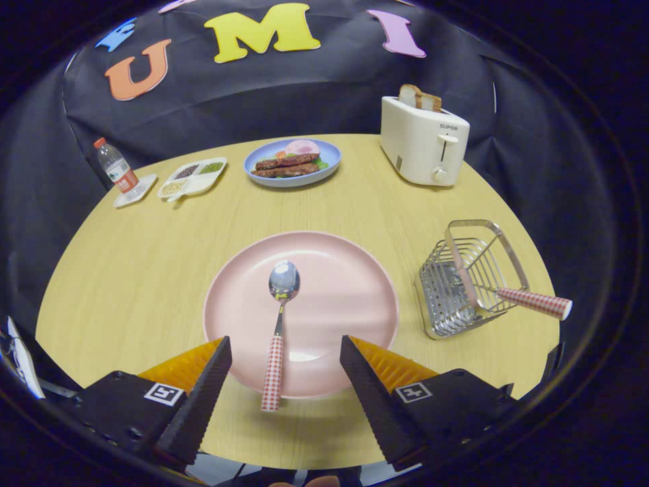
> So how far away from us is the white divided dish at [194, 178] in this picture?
Close to 394 mm.
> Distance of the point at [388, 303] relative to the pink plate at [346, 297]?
About 45 mm, straight-line.
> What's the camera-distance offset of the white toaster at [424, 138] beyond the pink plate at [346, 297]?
It's 65 mm farther away.
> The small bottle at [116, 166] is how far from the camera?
About 293 mm.
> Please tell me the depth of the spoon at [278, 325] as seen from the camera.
188 mm, roughly.
